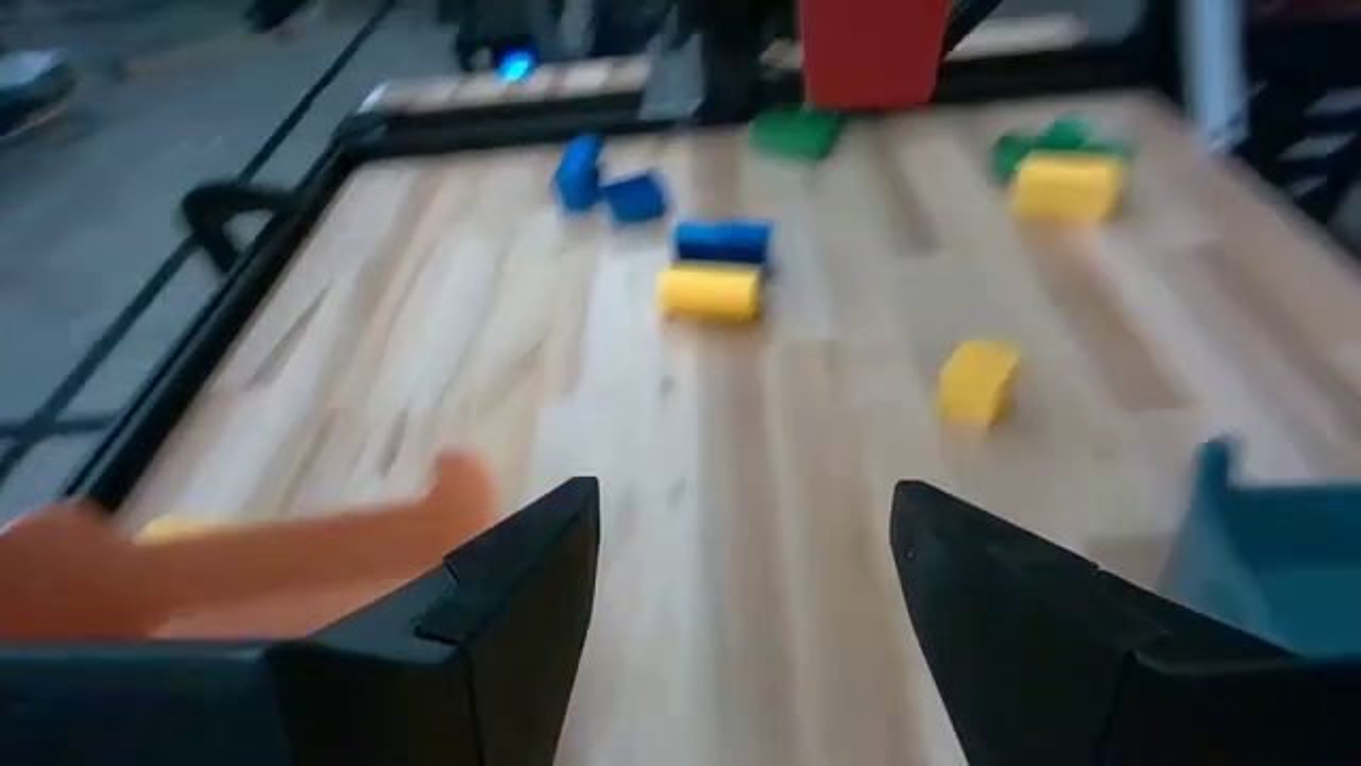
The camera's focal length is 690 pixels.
The way the yellow block at 970,386 must go, vertically in the frame, to land at the blue brick at 634,198 is up.
Distance to the camera of the blue brick at 634,198, compared with the yellow block at 970,386: farther.
The blue brick at 634,198, as compared with the yellow block at 970,386, is found further to the left in the image.
from the camera's view, the yellow cylinder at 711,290 is, relative to the yellow block at 970,386, on the left.
